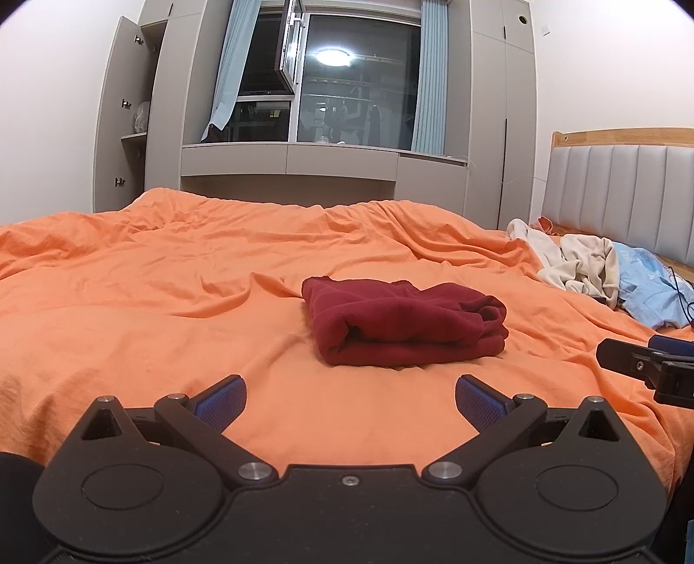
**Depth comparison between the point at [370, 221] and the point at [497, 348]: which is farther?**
point at [370, 221]

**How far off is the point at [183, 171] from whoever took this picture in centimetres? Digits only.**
170.2

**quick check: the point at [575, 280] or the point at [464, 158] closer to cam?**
point at [575, 280]

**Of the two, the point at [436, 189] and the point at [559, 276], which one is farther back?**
point at [436, 189]

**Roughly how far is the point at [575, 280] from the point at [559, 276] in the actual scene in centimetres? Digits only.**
8.0

